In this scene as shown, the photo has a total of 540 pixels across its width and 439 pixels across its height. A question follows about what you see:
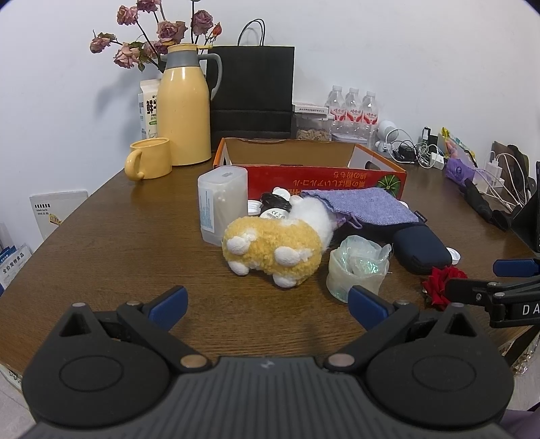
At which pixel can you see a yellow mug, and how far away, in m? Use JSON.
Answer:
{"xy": [149, 164], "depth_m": 0.496}

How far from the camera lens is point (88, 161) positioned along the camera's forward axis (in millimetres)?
801

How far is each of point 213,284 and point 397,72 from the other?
0.940 m

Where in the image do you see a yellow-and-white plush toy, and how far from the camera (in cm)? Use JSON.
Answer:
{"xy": [273, 250], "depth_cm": 22.8}

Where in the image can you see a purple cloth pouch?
(358, 209)

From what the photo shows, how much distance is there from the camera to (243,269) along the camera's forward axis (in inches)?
9.95

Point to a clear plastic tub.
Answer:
(221, 206)

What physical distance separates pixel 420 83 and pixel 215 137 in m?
0.799

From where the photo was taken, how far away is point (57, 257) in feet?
0.852

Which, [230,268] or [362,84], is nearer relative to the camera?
[230,268]

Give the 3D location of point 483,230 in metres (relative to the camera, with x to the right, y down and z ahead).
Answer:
(0.434, 0.010, 0.369)

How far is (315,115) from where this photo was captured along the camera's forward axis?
0.659 meters

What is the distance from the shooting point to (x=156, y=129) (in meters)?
0.565

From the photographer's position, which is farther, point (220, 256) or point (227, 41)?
point (227, 41)

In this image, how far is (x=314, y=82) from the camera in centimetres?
73.8

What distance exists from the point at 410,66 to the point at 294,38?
0.451m

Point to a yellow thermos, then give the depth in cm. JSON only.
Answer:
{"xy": [184, 108], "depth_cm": 52.5}

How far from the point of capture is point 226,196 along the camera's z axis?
280 mm

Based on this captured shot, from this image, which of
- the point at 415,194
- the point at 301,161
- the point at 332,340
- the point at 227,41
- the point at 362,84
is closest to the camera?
the point at 332,340

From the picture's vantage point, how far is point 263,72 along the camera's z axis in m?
0.624

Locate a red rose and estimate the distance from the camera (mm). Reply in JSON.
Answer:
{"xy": [439, 287], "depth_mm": 218}

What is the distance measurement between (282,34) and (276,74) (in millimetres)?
193

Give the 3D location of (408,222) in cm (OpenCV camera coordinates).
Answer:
(18.1, -0.4, 29.0)
